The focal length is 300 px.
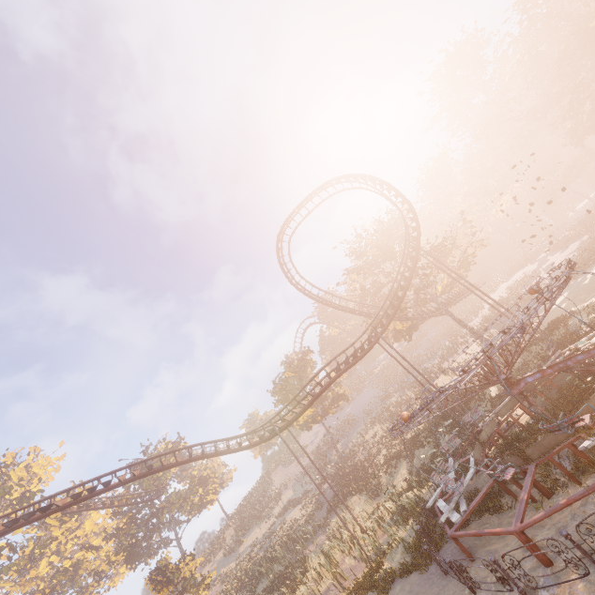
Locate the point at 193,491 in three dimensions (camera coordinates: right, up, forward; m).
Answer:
(-14.81, -27.69, 43.09)

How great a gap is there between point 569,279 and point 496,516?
9008mm

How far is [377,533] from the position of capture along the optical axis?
19309 mm

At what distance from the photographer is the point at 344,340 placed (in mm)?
78163

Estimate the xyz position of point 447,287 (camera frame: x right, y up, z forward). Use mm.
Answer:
(18730, 1269, 37515)

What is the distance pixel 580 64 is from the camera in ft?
146

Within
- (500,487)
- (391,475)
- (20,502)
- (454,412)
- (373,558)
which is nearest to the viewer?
(500,487)

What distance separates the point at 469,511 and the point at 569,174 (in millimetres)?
69675

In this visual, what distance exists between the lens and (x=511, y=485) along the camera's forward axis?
12182mm

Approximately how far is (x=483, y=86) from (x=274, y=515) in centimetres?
8374

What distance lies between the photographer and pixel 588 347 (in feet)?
40.5

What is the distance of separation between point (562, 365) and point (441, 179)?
57.7 meters

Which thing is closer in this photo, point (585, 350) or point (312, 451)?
point (585, 350)

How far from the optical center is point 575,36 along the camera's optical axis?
42.5 metres

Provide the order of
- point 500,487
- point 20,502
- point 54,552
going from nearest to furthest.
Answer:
point 500,487, point 20,502, point 54,552

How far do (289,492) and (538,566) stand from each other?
47420mm

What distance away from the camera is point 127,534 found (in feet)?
136

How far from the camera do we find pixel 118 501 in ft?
122

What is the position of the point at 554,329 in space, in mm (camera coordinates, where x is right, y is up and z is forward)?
(17520, -2188, 20483)

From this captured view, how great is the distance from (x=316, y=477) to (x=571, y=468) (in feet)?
122

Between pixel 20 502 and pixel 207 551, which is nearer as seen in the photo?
pixel 20 502

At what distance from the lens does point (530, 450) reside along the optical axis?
9.41 metres
